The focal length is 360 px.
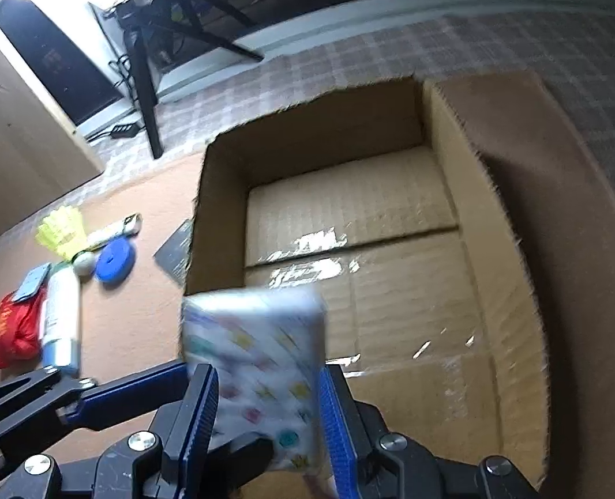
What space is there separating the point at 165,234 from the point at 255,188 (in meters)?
0.101

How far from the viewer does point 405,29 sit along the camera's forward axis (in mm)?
376

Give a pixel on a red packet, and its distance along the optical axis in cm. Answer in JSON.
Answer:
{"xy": [14, 324], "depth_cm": 29.5}

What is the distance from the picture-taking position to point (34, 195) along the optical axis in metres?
0.466

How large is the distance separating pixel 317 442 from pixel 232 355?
44 millimetres

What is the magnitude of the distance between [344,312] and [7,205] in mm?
633

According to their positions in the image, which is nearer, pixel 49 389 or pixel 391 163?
pixel 49 389

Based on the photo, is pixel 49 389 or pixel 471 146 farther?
pixel 471 146

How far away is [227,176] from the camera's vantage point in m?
0.271

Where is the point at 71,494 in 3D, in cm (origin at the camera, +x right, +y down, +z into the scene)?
(-5.2, 5.5, 5.2)

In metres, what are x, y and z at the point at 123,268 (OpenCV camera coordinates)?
(-0.176, 0.016, 0.310)

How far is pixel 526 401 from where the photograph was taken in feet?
0.422

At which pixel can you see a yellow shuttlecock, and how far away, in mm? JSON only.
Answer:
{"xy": [64, 231], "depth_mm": 327}

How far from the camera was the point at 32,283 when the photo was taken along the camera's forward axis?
1.113 ft

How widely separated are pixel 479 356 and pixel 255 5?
1.611 ft

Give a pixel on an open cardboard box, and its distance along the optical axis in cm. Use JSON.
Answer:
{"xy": [449, 159], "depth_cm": 22.2}

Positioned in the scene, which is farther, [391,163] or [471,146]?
[391,163]

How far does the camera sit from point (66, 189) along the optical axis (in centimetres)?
46.3

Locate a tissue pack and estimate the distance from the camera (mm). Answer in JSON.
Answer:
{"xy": [258, 375], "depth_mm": 120}

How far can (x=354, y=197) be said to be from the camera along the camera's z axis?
0.262m

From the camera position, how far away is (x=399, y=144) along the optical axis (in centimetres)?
26.7
